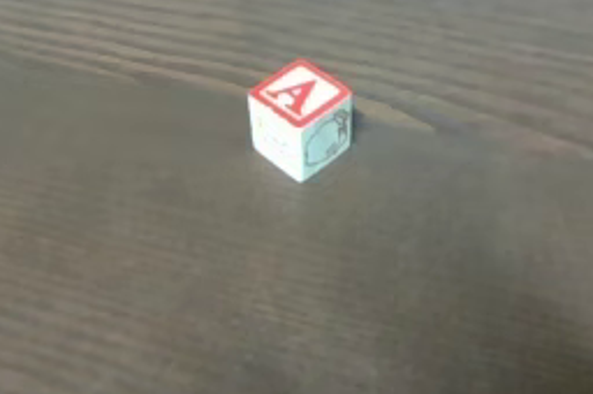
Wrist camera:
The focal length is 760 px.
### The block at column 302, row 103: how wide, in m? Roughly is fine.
0.04 m

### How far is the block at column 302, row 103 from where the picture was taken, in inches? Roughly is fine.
11 in

